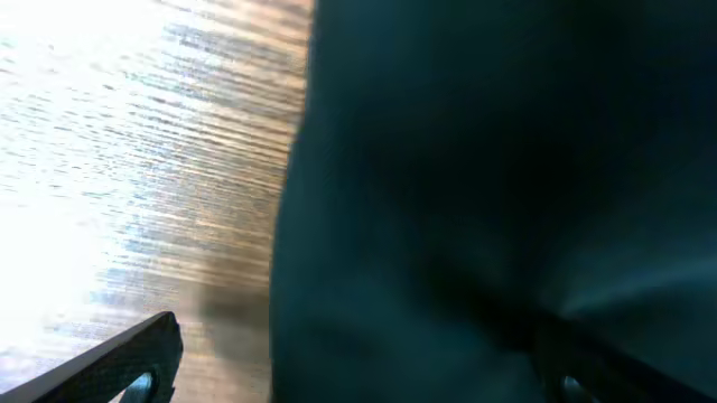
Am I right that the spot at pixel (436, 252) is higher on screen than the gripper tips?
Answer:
yes
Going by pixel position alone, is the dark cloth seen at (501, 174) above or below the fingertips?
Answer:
above
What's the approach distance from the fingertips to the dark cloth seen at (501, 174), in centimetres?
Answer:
1.8 centimetres
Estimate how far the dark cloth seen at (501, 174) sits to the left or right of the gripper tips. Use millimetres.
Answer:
right 38 millimetres
